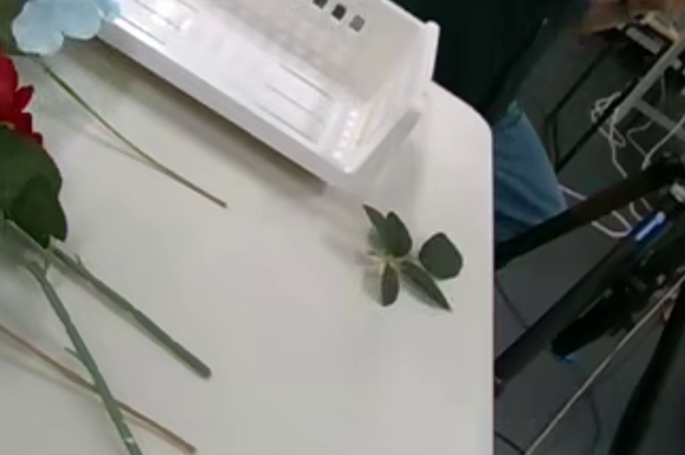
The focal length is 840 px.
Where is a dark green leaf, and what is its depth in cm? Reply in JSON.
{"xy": [439, 256], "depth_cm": 78.9}
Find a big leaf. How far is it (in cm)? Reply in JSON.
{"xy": [22, 181], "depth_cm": 48.5}
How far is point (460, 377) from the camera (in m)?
0.68
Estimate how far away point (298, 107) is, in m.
0.88
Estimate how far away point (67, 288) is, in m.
0.53
